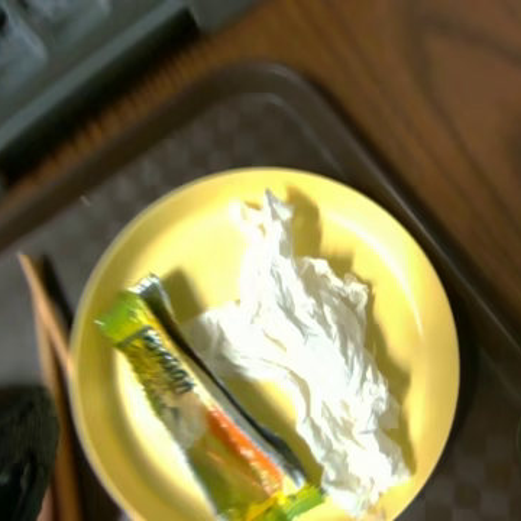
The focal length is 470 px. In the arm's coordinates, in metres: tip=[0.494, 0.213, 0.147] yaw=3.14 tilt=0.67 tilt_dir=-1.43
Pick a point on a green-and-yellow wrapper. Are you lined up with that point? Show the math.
Green-and-yellow wrapper: at (246, 468)
Where the gripper would land, going straight down: (313, 396)
Offset right in the picture: about -0.033 m
Offset up in the picture: about -0.034 m
Picture right, in the arm's axes = (cos(yaw), sin(yaw)) = (cos(3.14), sin(3.14)) = (-1.000, 0.002)
Picture up, in the arm's axes = (-sin(yaw), cos(yaw)) = (-0.002, -1.000)
Move = offset right * picture right + offset up * picture up = -0.033 * (-1.000, 0.002) + (-0.034) * (-0.002, -1.000) = (0.033, 0.034) m
Goal = tip + move = (0.494, 0.213) + (0.033, 0.034) = (0.527, 0.247) m
Distance to move = sqrt(0.033^2 + 0.034^2) = 0.047 m
Lined up (within 0.02 m)? 0.047 >= 0.02, so no
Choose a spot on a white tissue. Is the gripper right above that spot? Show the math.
White tissue: at (281, 337)
Where the gripper would land, going straight down: (313, 396)
Offset right in the picture: about -0.015 m
Offset up in the picture: about 0.027 m
Picture right, in the arm's axes = (cos(yaw), sin(yaw)) = (cos(3.14), sin(3.14)) = (-1.000, 0.002)
Picture up, in the arm's axes = (-sin(yaw), cos(yaw)) = (-0.002, -1.000)
Move = offset right * picture right + offset up * picture up = -0.015 * (-1.000, 0.002) + 0.027 * (-0.002, -1.000) = (0.015, -0.027) m
Goal = tip + move = (0.494, 0.213) + (0.015, -0.027) = (0.509, 0.186) m
Distance to move = sqrt(0.015^2 + (-0.027)^2) = 0.031 m
Lined up (within 0.02 m)? 0.031 >= 0.02, so no
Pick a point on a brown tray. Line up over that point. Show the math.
Brown tray: at (252, 117)
Where the gripper would land, going straight down: (313, 396)
Offset right in the picture: about -0.034 m
Offset up in the picture: about 0.154 m
Picture right, in the arm's axes = (cos(yaw), sin(yaw)) = (cos(3.14), sin(3.14)) = (-1.000, 0.002)
Picture up, in the arm's axes = (-sin(yaw), cos(yaw)) = (-0.002, -1.000)
Move = offset right * picture right + offset up * picture up = -0.034 * (-1.000, 0.002) + 0.154 * (-0.002, -1.000) = (0.034, -0.154) m
Goal = tip + move = (0.494, 0.213) + (0.034, -0.154) = (0.528, 0.059) m
Distance to move = sqrt(0.034^2 + (-0.154)^2) = 0.158 m
Lined up before the move (within 0.02 m)? 0.158 >= 0.02, so no
